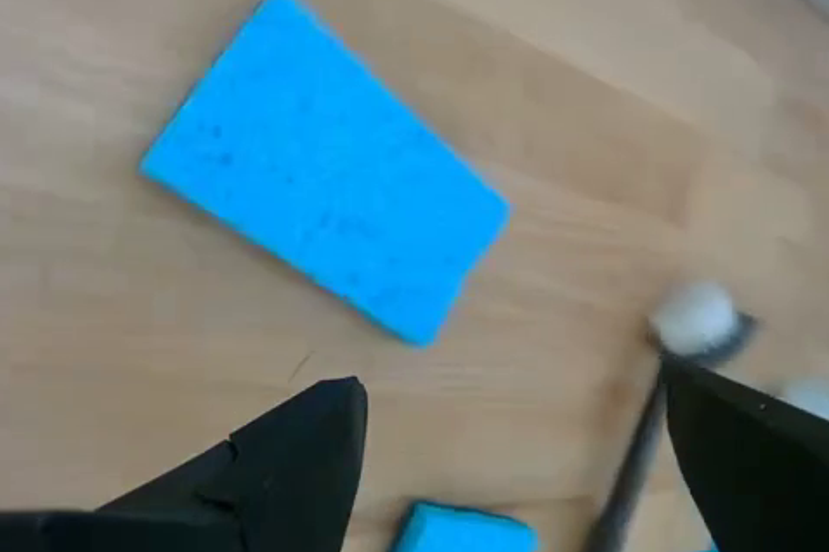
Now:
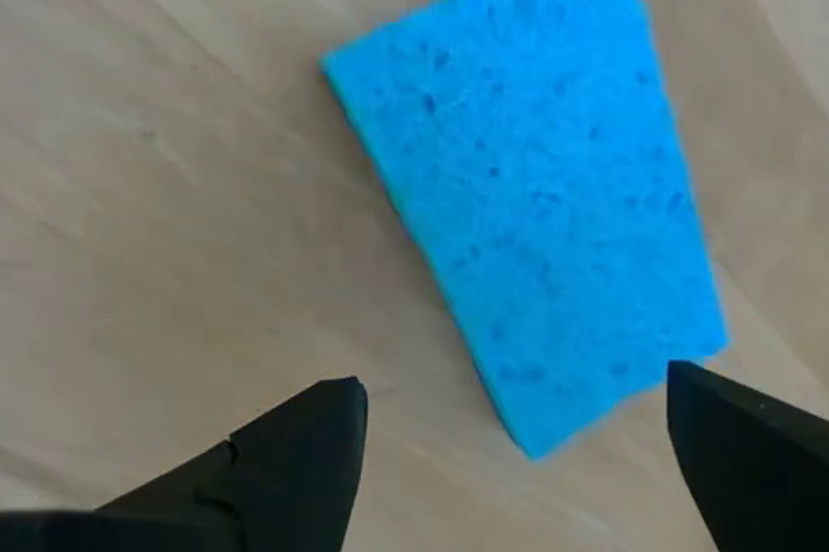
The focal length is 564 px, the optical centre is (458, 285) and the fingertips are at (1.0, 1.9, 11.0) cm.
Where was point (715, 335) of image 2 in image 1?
[500, 211]
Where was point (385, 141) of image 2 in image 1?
[206, 194]
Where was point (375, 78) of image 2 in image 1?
[181, 160]
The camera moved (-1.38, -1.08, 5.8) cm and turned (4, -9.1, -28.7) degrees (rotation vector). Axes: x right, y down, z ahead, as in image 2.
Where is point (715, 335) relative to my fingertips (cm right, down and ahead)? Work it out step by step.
Same point in image 1: (500, 211)
Lens distortion: small
Without the rotation = (500, 211) rotated by (-4, 9.1, 28.7) degrees = (609, 300)
Disparity in x = 609 - 715 = -106 px
Pixels from centre = 609 - 458 = 151 px
Depth = (focal length * move right - pixels from centre * move ahead) / disparity = (564 * (-1.38) - 151 * 5.8) / (-106) = (-778.32 - 875.8) / (-106) = -1654.12 / (-106) = 15.6 cm
Right of the camera = (x - centre x) * depth / focal length = (715 - 458) * 15.6 / 564 = 7.1 cm
Down from the camera = (y - centre y) * depth / focal length = (335 - 285) * 15.6 / 564 = 1.4 cm
Offset = (right, down, depth) - fingertips = (7.1, 1.4, 15.6) - (1.0, 1.9, 11.0) = (6.1, -0.5, 4.6) cm
Between the fingers? no
